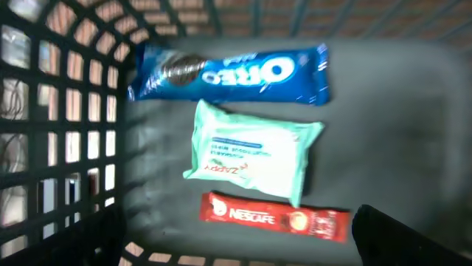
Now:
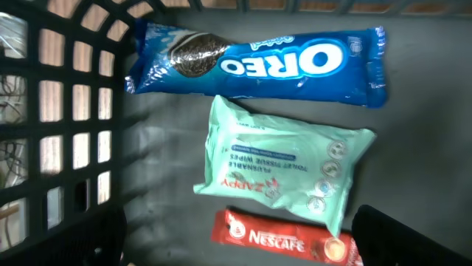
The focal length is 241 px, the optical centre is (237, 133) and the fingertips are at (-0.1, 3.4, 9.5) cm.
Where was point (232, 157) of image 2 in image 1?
[213, 146]
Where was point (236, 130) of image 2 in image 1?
[216, 126]
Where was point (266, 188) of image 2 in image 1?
[240, 171]
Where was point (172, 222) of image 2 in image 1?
[166, 206]
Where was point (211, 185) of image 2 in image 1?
[197, 170]
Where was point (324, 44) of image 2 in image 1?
[279, 59]
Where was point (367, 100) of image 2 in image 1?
[314, 100]
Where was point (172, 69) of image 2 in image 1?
[165, 81]
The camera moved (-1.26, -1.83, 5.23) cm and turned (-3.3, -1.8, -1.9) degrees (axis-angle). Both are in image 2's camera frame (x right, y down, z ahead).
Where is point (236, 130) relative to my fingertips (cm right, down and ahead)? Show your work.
In image 1: (216, 126)
Lens distortion: small
Corrected for the turn = (216, 126) rotated by (3.3, 1.8, 1.9) degrees = (224, 112)
Disparity in y = 112 − 130 = -18 px
Pixels from centre = 112 − 133 = -21 px
Depth = (focal length × move down − pixels from centre × move ahead) / disparity = (241 × (-1.83) − (-21) × 5.23) / (-18) = (-441.03 − (-109.83)) / (-18) = -331.2 / (-18) = 18.4 cm
Right of the camera = (x − centre x) × depth / focal length = (236 − 237) × 18.4 / 241 = -0.1 cm
Down from the camera = (y − centre y) × depth / focal length = (130 − 133) × 18.4 / 241 = -0.2 cm
Offset = (right, down, depth) − fingertips = (-0.1, -0.2, 18.4) − (-0.1, 3.4, 9.5) = (0.0, -3.6, 8.9) cm
Between the fingers? no
